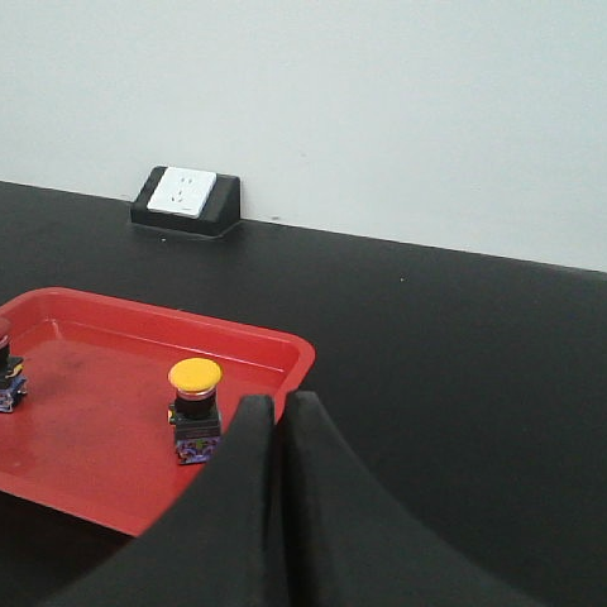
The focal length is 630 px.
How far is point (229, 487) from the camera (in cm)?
8.3
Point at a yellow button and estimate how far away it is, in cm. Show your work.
Location: (192, 373)
Opposite edges: (168, 375), (221, 375)
Span in pixels = 221 - 168 = 53 px
Actual span ≈ 3.9 cm
Distance from the camera = focal length · actual span / span in pixels = 630 · 3.9 / 53 = 46.4 cm
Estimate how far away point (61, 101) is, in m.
1.03
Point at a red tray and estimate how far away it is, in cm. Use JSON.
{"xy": [82, 449], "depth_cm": 49.7}
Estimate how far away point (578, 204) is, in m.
0.81
